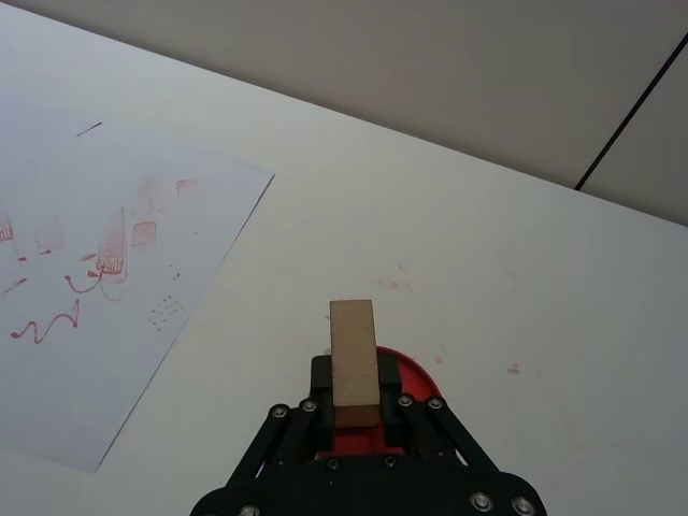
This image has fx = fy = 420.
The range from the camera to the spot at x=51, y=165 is 24.5cm.
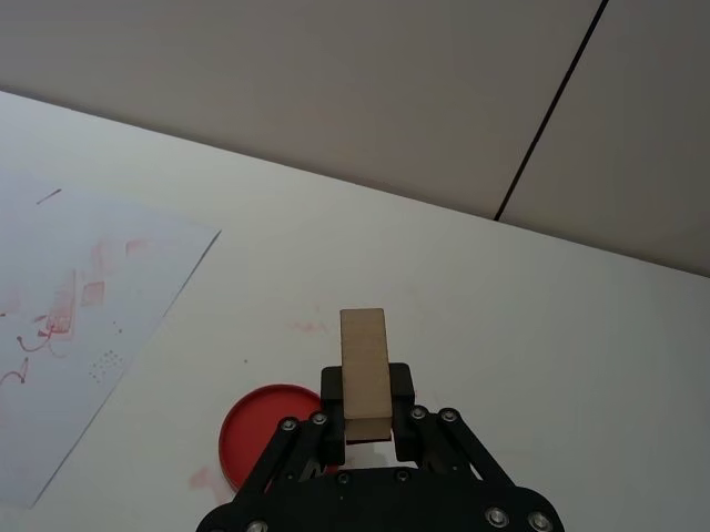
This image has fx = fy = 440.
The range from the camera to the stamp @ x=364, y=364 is 16.2cm.
